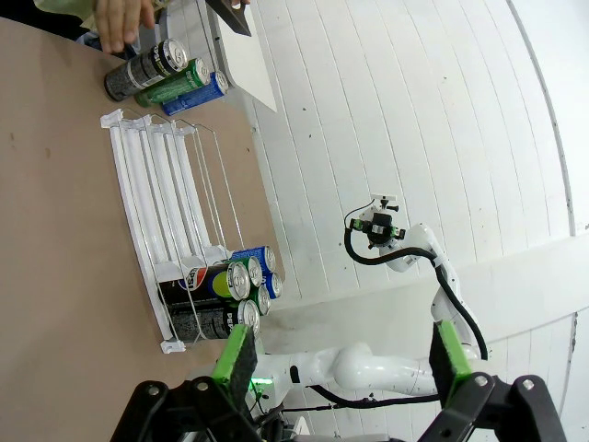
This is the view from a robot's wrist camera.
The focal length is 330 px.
Between pixel x=80, y=326 and pixel x=109, y=296, which is at greater depth?
pixel x=109, y=296

Pixel x=80, y=326 from pixel x=433, y=47, distance?
around 2.14 m

depth from camera for pixel x=574, y=338
around 1.80 m

